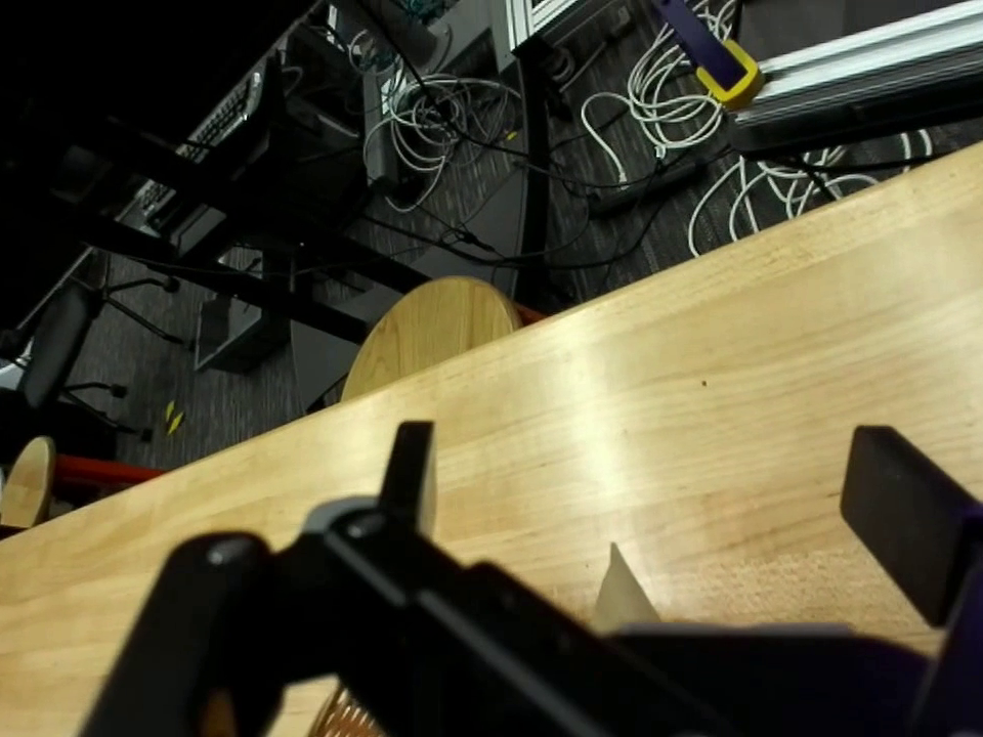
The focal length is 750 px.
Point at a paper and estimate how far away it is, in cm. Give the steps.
Pixel: (624, 600)
Edges: (594, 606), (637, 581)
Apparent size = √((637 - 594)² + (606 - 581)²) = 50 px
True size ≈ 1.5 cm
Depth = focal length × true size / apparent size = 750 × 1.5 / 50 = 22.5 cm
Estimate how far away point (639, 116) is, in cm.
165.9
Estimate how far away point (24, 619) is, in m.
0.73
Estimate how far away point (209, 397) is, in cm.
250.4
